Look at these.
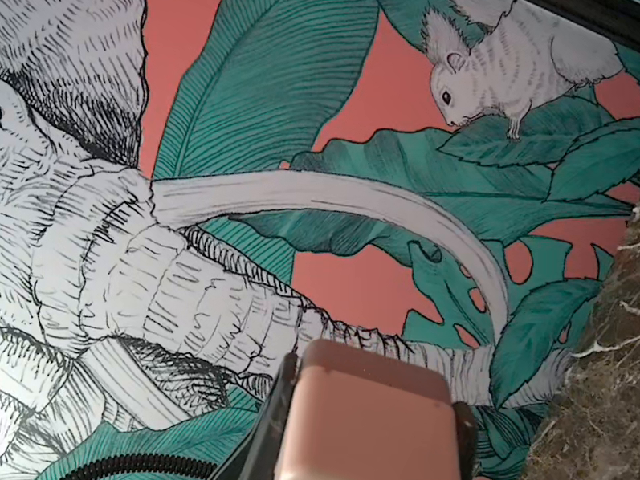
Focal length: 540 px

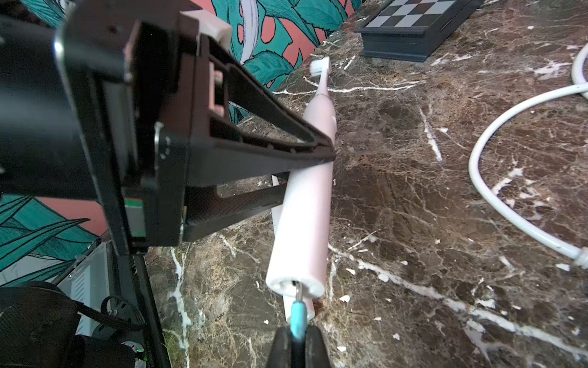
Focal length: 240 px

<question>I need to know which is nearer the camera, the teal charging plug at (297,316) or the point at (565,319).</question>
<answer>teal charging plug at (297,316)</answer>
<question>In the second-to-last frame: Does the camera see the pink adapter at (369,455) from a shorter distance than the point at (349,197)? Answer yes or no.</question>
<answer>Yes.</answer>
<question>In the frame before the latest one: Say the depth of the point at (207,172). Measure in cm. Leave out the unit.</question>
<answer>65</answer>
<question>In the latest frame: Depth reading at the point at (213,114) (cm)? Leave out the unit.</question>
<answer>8</answer>
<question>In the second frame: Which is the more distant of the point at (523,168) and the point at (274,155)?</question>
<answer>point at (523,168)</answer>
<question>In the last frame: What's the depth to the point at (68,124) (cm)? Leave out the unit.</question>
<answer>7</answer>
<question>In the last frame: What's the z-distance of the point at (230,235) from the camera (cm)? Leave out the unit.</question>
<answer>30</answer>
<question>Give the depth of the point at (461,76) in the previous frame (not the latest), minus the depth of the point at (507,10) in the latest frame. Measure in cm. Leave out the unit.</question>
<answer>37</answer>
